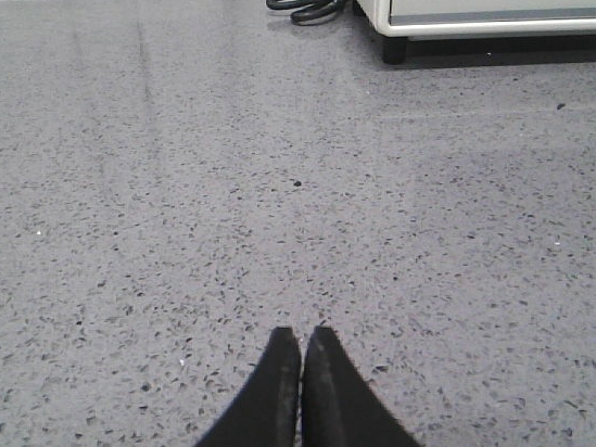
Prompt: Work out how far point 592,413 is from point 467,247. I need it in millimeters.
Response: About 78 millimeters apart.

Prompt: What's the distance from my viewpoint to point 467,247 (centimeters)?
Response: Looks like 21.6 centimeters.

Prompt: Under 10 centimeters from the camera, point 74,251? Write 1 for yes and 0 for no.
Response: 0

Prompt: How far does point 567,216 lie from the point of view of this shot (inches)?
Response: It's about 9.1 inches away.

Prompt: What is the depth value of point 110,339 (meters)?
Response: It's roughly 0.181 meters from the lens.

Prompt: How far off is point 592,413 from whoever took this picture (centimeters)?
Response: Maybe 15.4 centimeters.

